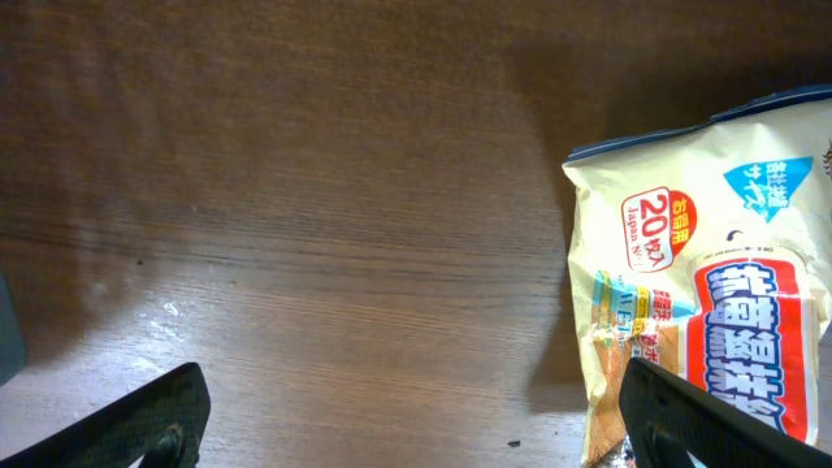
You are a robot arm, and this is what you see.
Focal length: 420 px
1. The snack bag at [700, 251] sideways from the fingers: how far? [centimeters]
To be in line with the snack bag, the fingertips should slide 12.9 centimetres right.
2. How far away does the snack bag sit from the point where this was shot? [centimeters]
As far as I can tell, the snack bag is 19.1 centimetres from the camera.
